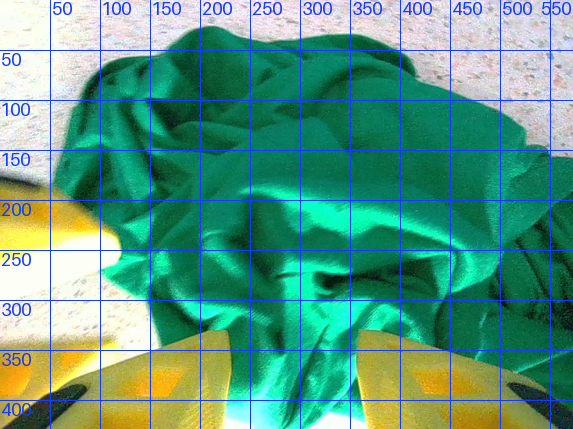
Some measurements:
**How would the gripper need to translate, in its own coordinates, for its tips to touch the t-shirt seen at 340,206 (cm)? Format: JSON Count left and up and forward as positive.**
{"left_cm": -1.8, "up_cm": 2.0, "forward_cm": 4.8}

